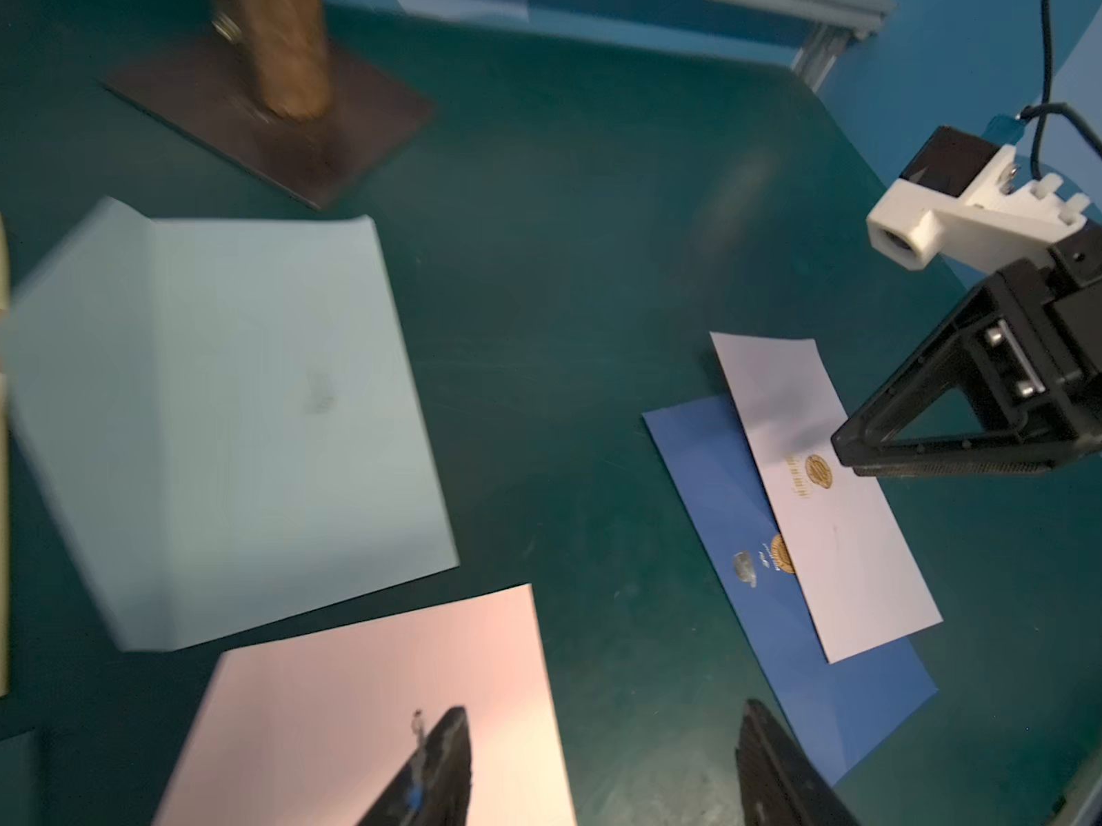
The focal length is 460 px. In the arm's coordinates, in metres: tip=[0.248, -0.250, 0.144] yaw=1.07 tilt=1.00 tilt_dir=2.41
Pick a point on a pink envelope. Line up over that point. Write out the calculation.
Pink envelope: at (299, 744)
Going straight down, the gripper lands at: (507, 714)
Gap right in the image ≈ -0.081 m
Gap up in the image ≈ -0.009 m
Image right, in the arm's axes = (cos(yaw), sin(yaw)) = (cos(1.07), sin(1.07)) = (0.480, 0.877)
Image up, in the arm's axes = (-sin(yaw), cos(yaw)) = (-0.877, 0.480)
Move = gap right × image right + gap up × image up = -0.081 × (0.480, 0.877) + (-0.009) × (-0.877, 0.480) = (-0.031, -0.075) m
Target = tip + move = (0.248, -0.250) + (-0.031, -0.075) = (0.217, -0.325) m
Length of the move = √((-0.031)² + (-0.075)²) = 0.081 m
Lined up already (within 0.02 m)? 0.081 ≥ 0.02, so no
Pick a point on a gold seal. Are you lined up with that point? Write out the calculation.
Gold seal: at (818, 471)
Going straight down, the gripper lands at: (507, 714)
Gap right in the image ≈ 0.203 m
Gap up in the image ≈ 0.140 m
Image right, in the arm's axes = (cos(yaw), sin(yaw)) = (cos(1.07), sin(1.07)) = (0.480, 0.877)
Image up, in the arm's axes = (-sin(yaw), cos(yaw)) = (-0.877, 0.480)
Move = gap right × image right + gap up × image up = 0.203 × (0.480, 0.877) + 0.140 × (-0.877, 0.480) = (-0.025, 0.245) m
Target = tip + move = (0.248, -0.250) + (-0.025, 0.245) = (0.223, -0.005) m
Length of the move = √((-0.025)² + 0.245²) = 0.246 m
Lined up (within 0.02 m)? 0.246 ≥ 0.02, so no
